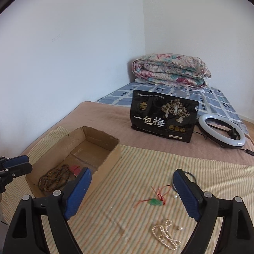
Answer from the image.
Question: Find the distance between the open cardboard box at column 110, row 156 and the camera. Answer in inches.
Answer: 11.3 in.

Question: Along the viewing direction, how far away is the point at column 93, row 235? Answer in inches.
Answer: 6.5 in.

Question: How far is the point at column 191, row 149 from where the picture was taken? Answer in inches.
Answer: 14.2 in.

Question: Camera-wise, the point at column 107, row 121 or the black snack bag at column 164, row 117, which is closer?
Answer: The black snack bag at column 164, row 117.

